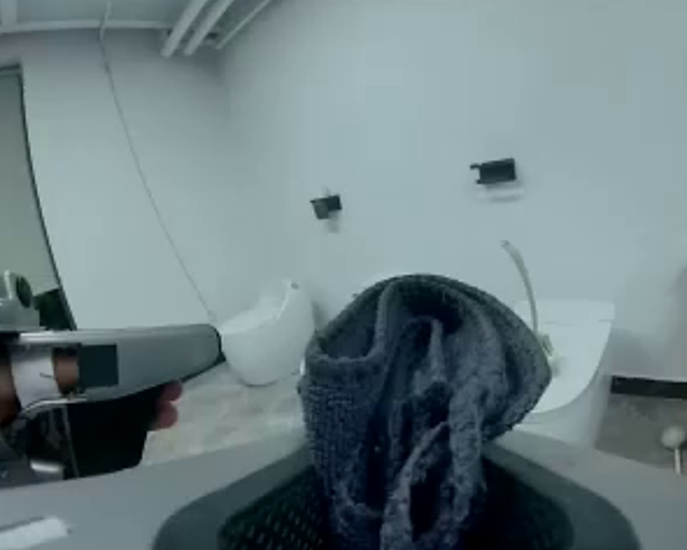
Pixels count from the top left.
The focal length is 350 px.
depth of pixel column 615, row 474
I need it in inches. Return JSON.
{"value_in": 2.3}
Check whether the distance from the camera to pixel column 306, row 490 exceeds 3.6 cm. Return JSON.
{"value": true}
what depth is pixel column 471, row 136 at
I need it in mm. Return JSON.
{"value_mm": 1445}
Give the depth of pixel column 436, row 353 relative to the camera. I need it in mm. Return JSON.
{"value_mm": 92}
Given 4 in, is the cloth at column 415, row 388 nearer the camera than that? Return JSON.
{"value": true}
